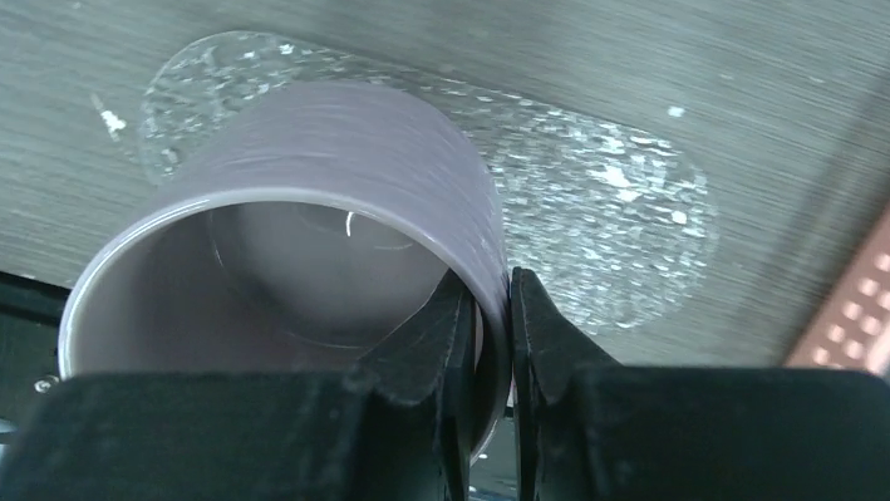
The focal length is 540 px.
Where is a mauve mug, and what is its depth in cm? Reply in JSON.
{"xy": [284, 253], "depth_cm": 16.8}
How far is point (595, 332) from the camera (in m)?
0.31
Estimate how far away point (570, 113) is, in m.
0.27
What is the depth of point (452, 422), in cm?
8.4
